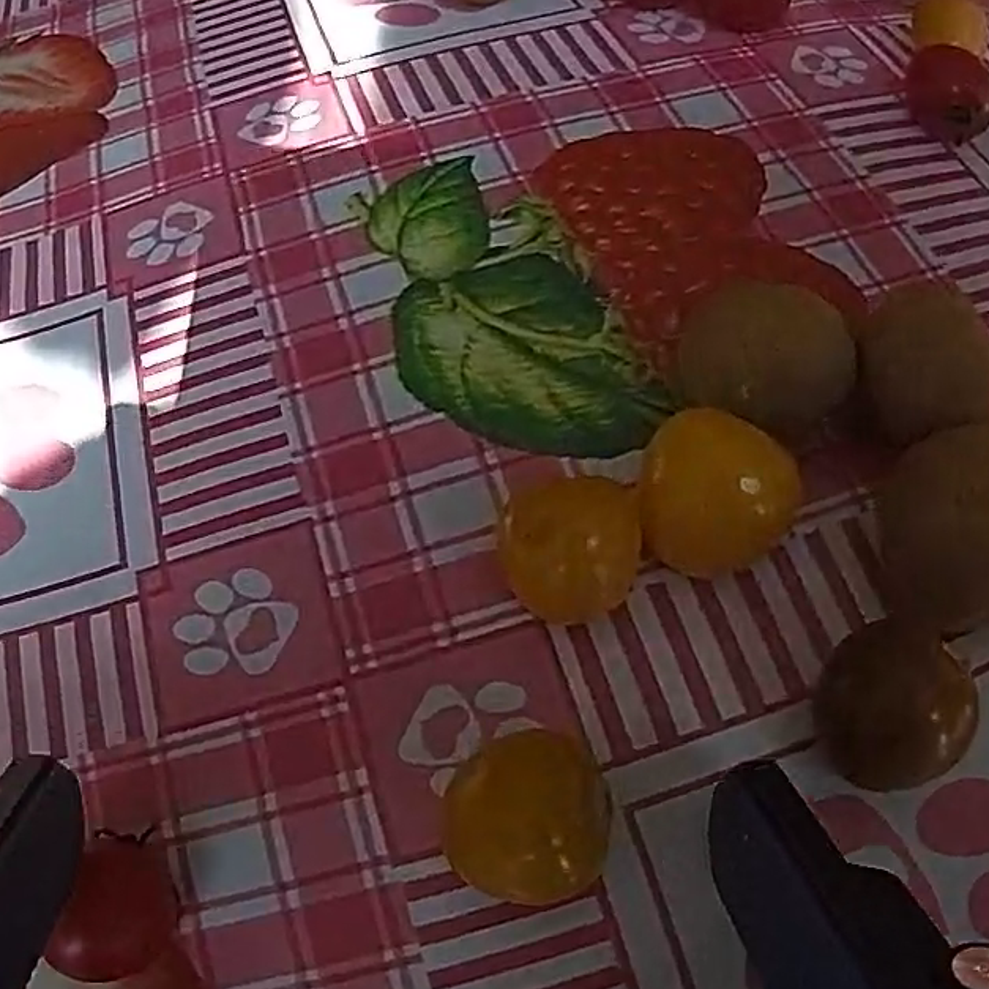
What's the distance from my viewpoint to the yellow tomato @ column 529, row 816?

4.3in

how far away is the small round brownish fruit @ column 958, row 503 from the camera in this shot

4.5in

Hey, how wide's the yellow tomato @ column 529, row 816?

0.8in

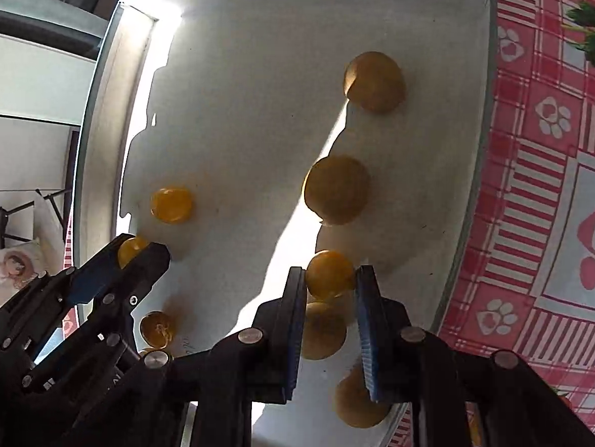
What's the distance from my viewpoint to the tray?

5.8in

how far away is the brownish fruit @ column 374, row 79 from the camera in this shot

4.3in

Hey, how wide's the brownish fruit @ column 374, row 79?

1.0in

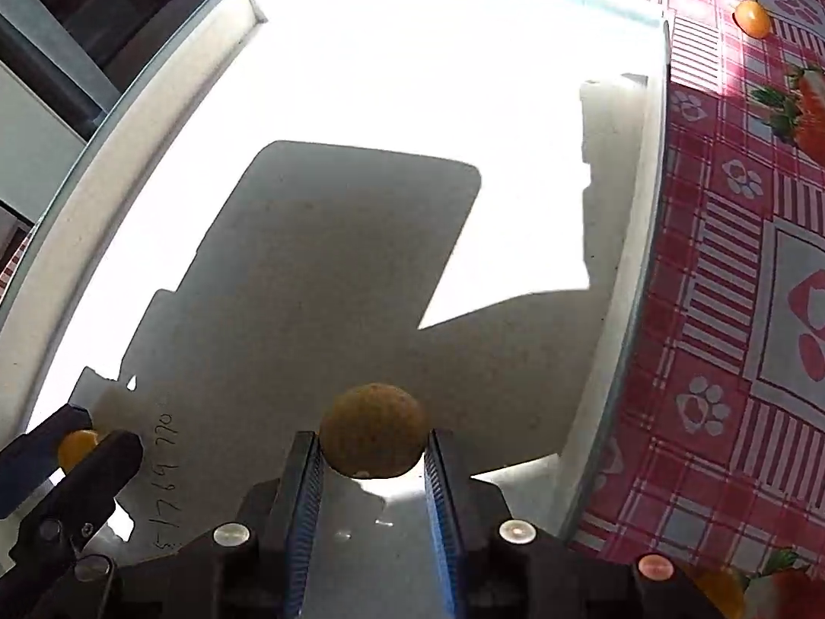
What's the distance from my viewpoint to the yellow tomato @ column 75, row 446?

5.2in

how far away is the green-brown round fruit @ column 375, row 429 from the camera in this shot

4.4in

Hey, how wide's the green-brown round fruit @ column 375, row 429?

1.1in

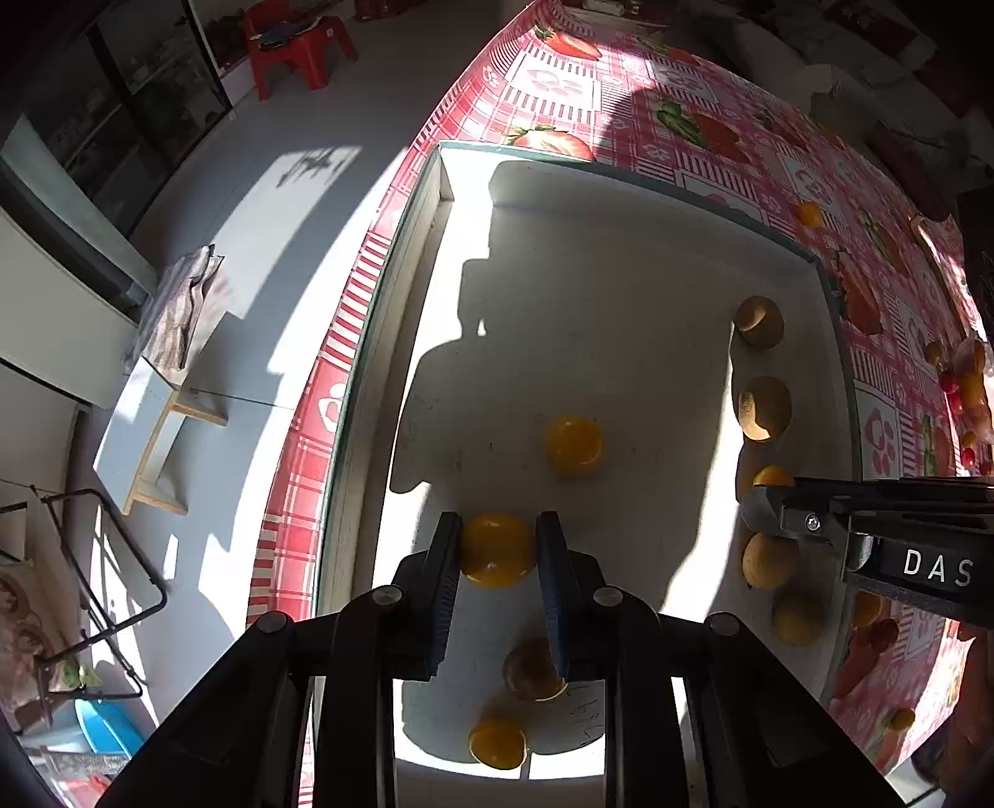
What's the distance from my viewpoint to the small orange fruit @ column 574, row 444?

4.8in

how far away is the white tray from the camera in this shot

5.9in

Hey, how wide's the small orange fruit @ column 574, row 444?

0.8in

